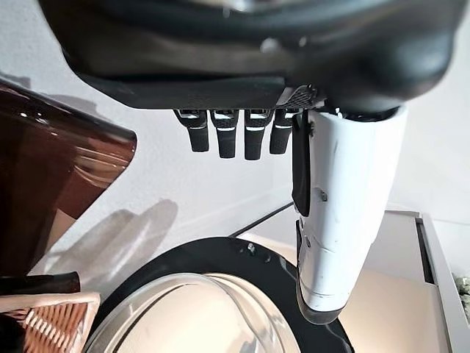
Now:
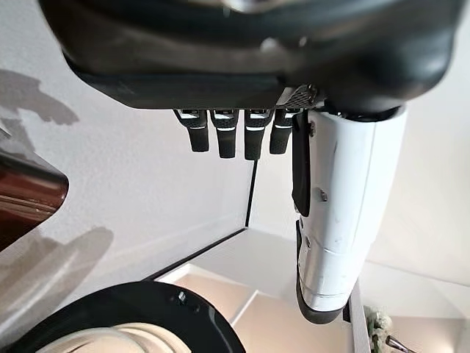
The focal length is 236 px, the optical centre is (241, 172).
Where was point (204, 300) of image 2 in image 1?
[274, 252]
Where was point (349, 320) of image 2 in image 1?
[432, 282]
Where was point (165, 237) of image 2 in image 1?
[223, 209]
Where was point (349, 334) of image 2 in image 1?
[434, 295]
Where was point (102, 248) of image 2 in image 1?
[170, 218]
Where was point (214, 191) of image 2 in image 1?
[265, 163]
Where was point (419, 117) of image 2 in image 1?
out of view
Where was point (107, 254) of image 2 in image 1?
[175, 224]
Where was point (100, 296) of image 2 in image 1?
[176, 252]
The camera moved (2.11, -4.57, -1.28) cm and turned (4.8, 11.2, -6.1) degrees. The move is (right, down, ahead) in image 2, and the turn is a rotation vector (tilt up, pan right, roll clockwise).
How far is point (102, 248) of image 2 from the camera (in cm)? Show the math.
Match in image 1: (170, 218)
Lens distortion: small
Without the rotation = (170, 218) rotated by (-4.8, -11.2, 6.1) degrees = (107, 233)
Disparity in y = 233 − 248 = -15 px
Pixels from centre = 233 − 172 = 61 px
Depth = (focal length × move down − pixels from centre × move ahead) ÷ disparity = (236 × (-4.57) − 61 × (-1.28)) ÷ (-15) = (-1078.52 − (-78.08)) ÷ (-15) = -1000.44 ÷ (-15) = 66.7 cm
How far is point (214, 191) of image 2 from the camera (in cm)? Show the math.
Match in image 1: (265, 163)
Lens distortion: small
Without the rotation = (265, 163) rotated by (-4.8, -11.2, 6.1) degrees = (219, 183)
Disparity in y = 183 − 191 = -8 px, too small to triangulate
Depth by eye ≈ 125.2 cm
